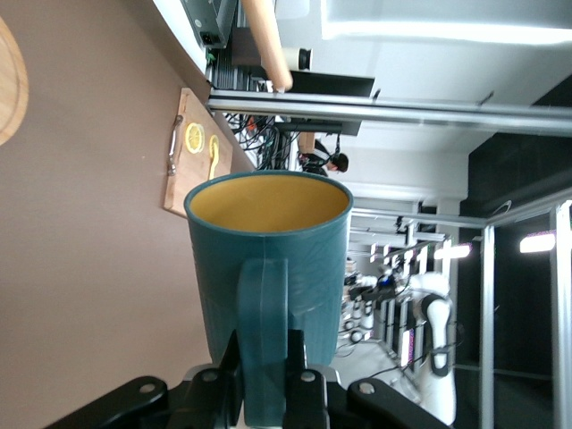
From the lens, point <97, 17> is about 42.3 centimetres away.
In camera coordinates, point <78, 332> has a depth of 43.1 centimetres.
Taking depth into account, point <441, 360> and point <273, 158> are 106.4 centimetres apart.
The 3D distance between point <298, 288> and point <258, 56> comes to 74.7 centimetres.
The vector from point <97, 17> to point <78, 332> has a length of 39.1 centimetres.
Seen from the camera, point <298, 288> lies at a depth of 14.3 centimetres.
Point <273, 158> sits 162.4 centimetres from the camera.
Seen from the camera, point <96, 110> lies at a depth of 43.3 centimetres.
